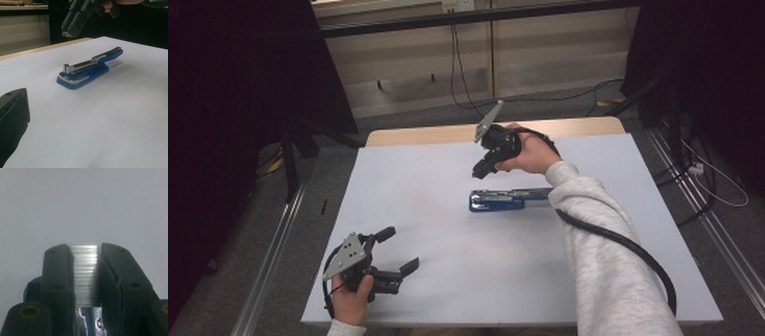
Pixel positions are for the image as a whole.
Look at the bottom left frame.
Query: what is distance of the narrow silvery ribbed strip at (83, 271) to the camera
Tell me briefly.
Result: It's about 10.8 centimetres away.
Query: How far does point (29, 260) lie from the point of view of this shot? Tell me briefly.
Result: Point (29, 260) sits about 20.9 centimetres away.
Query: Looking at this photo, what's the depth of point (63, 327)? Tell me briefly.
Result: About 7.4 centimetres from the camera.
